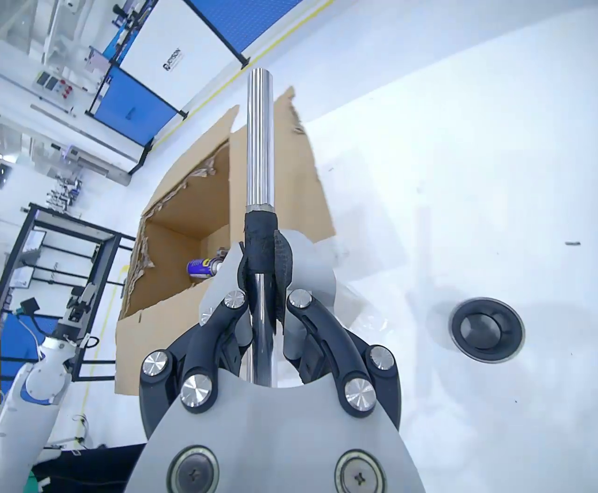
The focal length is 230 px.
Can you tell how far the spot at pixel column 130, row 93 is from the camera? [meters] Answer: 3.08
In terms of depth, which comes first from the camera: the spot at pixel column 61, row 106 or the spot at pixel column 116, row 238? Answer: spot at pixel column 116, row 238
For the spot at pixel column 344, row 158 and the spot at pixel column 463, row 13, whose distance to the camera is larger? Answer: spot at pixel column 463, row 13
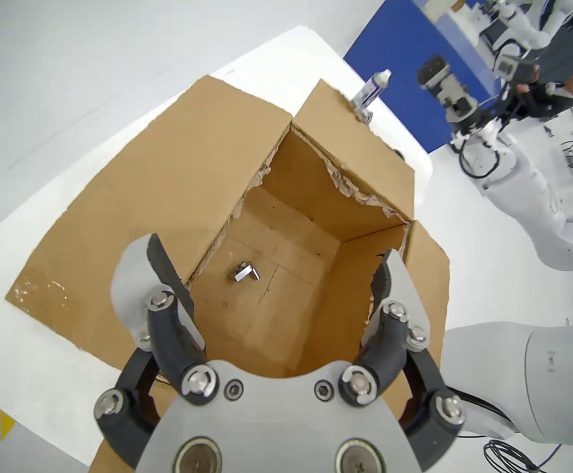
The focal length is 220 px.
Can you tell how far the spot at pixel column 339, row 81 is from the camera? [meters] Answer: 0.59
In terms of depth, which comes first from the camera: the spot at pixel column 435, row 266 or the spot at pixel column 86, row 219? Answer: spot at pixel column 86, row 219
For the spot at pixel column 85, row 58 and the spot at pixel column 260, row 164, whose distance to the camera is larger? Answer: spot at pixel column 85, row 58
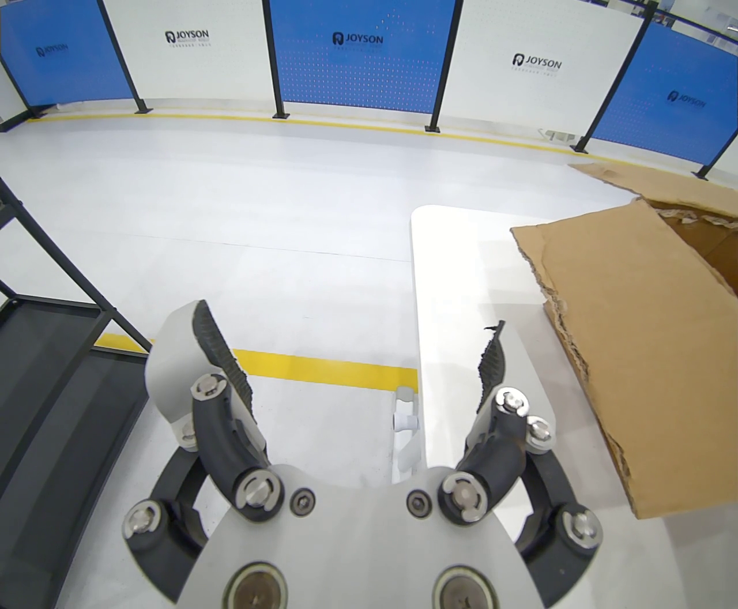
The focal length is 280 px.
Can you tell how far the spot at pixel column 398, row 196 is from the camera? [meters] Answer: 1.73
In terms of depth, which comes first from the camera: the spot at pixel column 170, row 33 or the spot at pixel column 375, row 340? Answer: spot at pixel column 375, row 340
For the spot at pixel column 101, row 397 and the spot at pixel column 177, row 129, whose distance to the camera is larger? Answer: spot at pixel column 177, row 129
